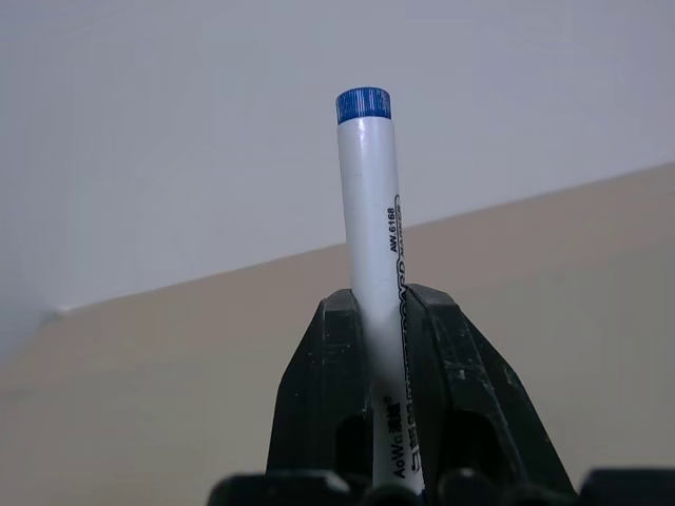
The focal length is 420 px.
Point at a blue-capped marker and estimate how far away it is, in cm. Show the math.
Pixel: (372, 232)
Edge pixels: (352, 293), (405, 289)
Size in pixels = sqrt((405 - 352)**2 + (293 - 289)**2) = 53 px
Physical size ~ 1.2 cm
Depth = focal length * physical size / size in pixels = 420 * 1.2 / 53 = 9.5 cm
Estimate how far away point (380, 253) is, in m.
0.091
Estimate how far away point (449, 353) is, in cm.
6.7
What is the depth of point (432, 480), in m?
0.068
